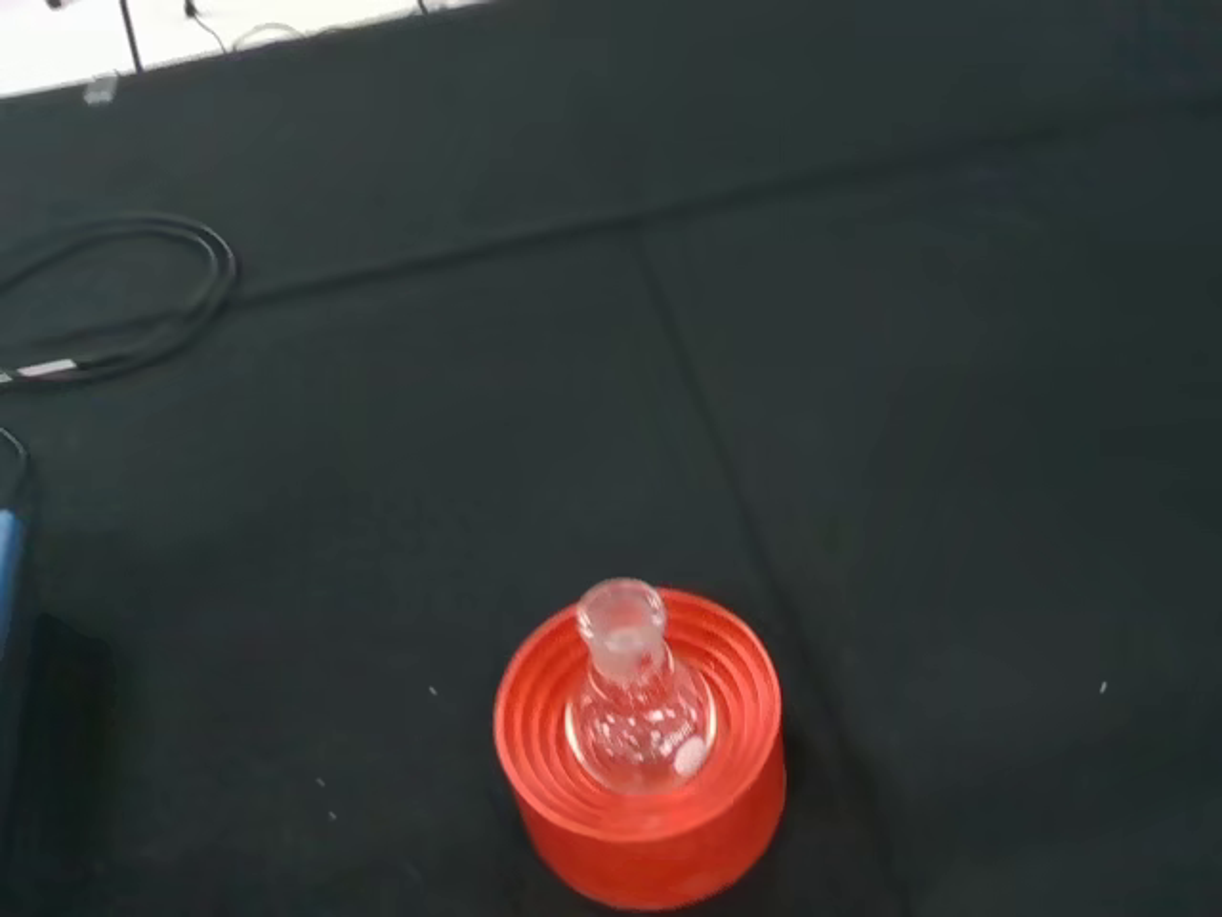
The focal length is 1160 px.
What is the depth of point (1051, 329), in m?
0.559
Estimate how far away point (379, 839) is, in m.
0.413
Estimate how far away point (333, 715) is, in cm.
45.2
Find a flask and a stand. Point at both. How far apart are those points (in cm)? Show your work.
Flask: pixel (629, 700), depth ≈ 36.3 cm
Stand: pixel (644, 818), depth ≈ 35.9 cm
Offset in the image plane ≈ 3.5 cm
Depth offset = 36.3 - 35.9 = 0.4 cm
Total distance = √(offset in the image plane² + depth offset²) = √(3.5² + 0.4²) = 3.5 cm
